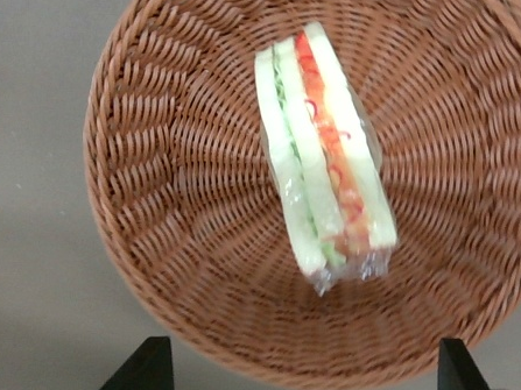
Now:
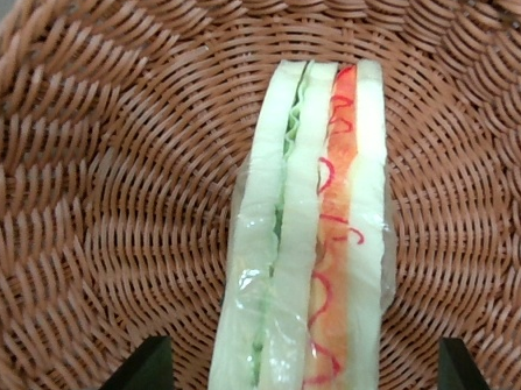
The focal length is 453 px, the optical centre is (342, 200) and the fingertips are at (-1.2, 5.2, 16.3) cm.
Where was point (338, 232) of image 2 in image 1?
[333, 138]
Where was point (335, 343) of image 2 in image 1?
[353, 197]
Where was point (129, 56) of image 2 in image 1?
[163, 101]
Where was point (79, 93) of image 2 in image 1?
[146, 139]
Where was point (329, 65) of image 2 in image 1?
[287, 40]
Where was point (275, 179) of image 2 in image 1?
[283, 126]
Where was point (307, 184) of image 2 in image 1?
[303, 120]
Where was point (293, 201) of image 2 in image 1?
[299, 134]
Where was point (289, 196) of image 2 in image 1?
[295, 132]
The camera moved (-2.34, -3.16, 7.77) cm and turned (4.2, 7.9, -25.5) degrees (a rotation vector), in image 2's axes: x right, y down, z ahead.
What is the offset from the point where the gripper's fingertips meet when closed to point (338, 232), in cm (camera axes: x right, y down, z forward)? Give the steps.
In image 1: (333, 138)
Lens distortion: small
With the camera's turn undone = (333, 138) rotated by (-4.2, -7.9, 25.5) degrees = (293, 159)
Shift in y = 159 - 232 = -73 px
Pixels from centre = 159 - 200 = -41 px
Depth = (focal length · move down - pixels from centre · move ahead) / shift = (453 · (-3.16) - (-41) · 7.77) / (-73) = (-1431.48 - (-318.57)) / (-73) = -1112.91 / (-73) = 15.2 cm
Right of the camera = (x - centre x) · depth / focal length = (338 - 342) · 15.2 / 453 = -0.1 cm
Down from the camera = (y - centre y) · depth / focal length = (232 - 200) · 15.2 / 453 = 1.1 cm
Offset = (right, down, depth) - fingertips = (-0.1, 1.1, 15.2) - (-1.2, 5.2, 16.3) = (1.1, -4.1, -1.1) cm
If I closed now, would that point be between the fingertips? no
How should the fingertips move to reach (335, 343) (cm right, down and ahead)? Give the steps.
In image 1: (353, 197)
Lens distortion: small
With the camera's turn undone = (353, 197) rotated by (-4.2, -7.9, 25.5) degrees = (285, 221)
Shift in y = 221 - 343 = -122 px
Pixels from centre = 221 - 200 = 21 px
Depth = (focal length · move down - pixels from centre · move ahead) / shift = (453 · (-3.16) - 21 · 7.77) / (-122) = (-1431.48 - 163.17) / (-122) = -1594.65 / (-122) = 13.1 cm
Right of the camera = (x - centre x) · depth / focal length = (335 - 342) · 13.1 / 453 = -0.2 cm
Down from the camera = (y - centre y) · depth / focal length = (343 - 200) · 13.1 / 453 = 4.1 cm
Offset = (right, down, depth) - fingertips = (-0.2, 4.1, 13.1) - (-1.2, 5.2, 16.3) = (1.0, -1.1, -3.2) cm
If I closed now, would that point be between the fingertips? maybe
